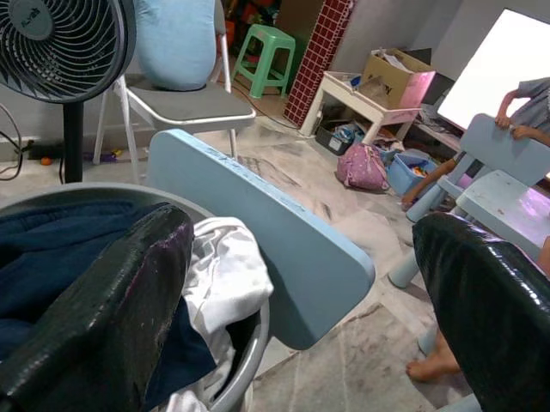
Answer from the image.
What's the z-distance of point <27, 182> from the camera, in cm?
113.8 cm
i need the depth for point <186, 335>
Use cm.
28.6 cm
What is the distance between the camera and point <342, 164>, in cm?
170.8 cm
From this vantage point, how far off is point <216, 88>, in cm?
121.7 cm
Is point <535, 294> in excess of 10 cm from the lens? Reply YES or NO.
NO
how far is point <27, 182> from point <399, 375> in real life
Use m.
1.333 m
